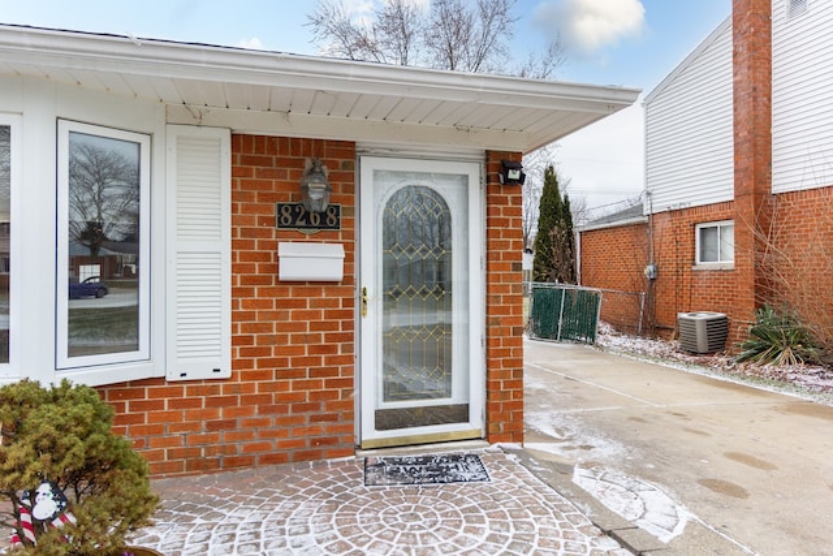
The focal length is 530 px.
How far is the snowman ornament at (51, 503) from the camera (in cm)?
186.7
